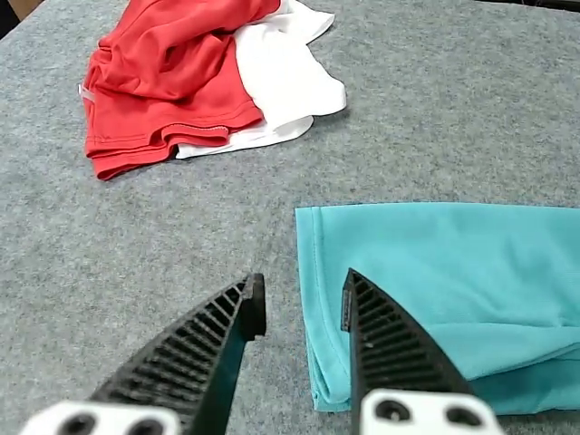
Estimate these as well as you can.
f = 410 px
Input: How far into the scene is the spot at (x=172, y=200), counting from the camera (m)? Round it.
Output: ~0.36 meters
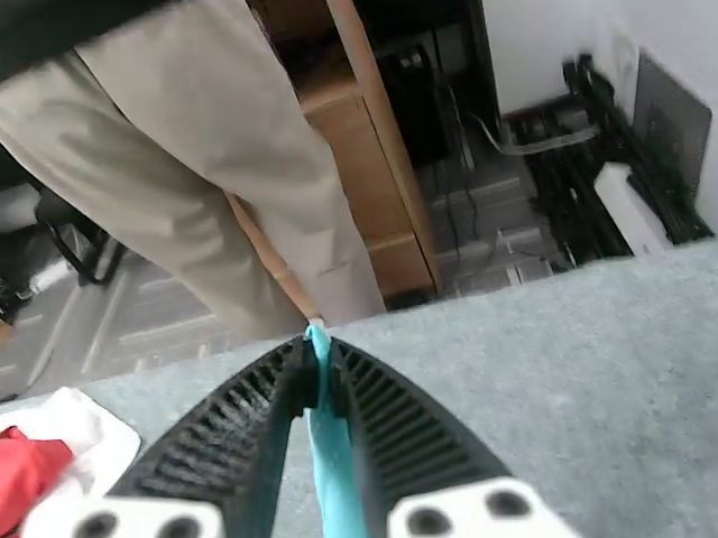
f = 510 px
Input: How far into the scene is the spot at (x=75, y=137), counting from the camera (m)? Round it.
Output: ~0.56 meters
